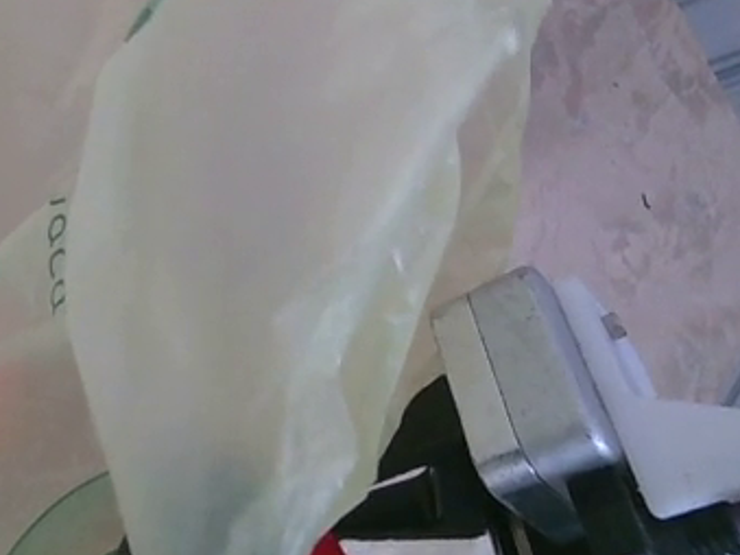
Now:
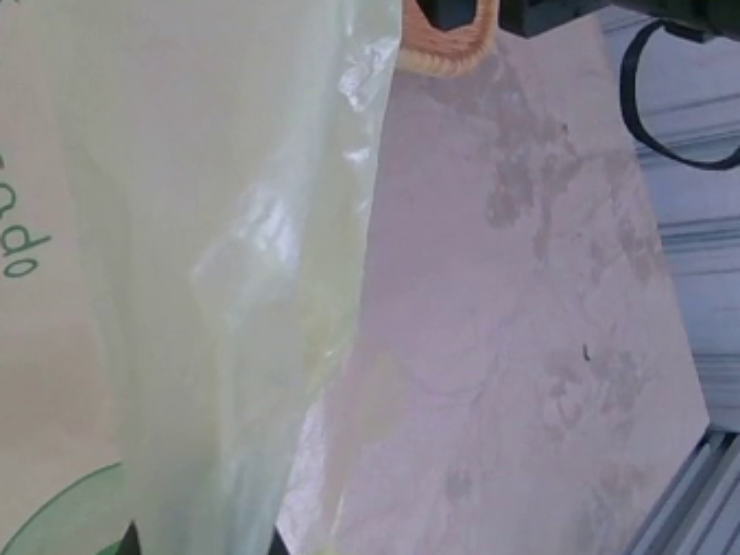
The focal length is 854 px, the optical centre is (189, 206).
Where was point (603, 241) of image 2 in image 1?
[646, 86]
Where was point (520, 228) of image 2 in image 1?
[547, 90]
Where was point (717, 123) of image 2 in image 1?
out of view
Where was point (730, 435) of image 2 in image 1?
out of view
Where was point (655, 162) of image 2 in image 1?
out of view
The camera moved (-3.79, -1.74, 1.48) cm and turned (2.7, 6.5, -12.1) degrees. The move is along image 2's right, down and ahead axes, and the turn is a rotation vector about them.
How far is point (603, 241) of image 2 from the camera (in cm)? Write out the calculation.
In image 1: (646, 86)
Lens distortion: small
With the camera's turn undone = (646, 86) rotated by (-2.7, -6.5, 12.1) degrees = (537, 215)
Disparity in x = 537 - 603 = -66 px
Pixels from centre = 537 - 189 = 348 px
Depth = (focal length * move right - pixels from centre * move ahead) / disparity = (854 * (-3.79) - 348 * 1.48) / (-66) = (-3236.66 - 515.04) / (-66) = -3751.7 / (-66) = 56.8 cm
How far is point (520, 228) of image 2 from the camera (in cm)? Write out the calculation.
In image 1: (547, 90)
Lens distortion: small
With the camera's turn undone = (547, 90) rotated by (-2.7, -6.5, 12.1) degrees = (449, 199)
Disparity in x = 449 - 520 = -71 px
Pixels from centre = 449 - 189 = 260 px
Depth = (focal length * move right - pixels from centre * move ahead) / disparity = (854 * (-3.79) - 260 * 1.48) / (-71) = (-3236.66 - 384.8) / (-71) = -3621.46 / (-71) = 51.0 cm
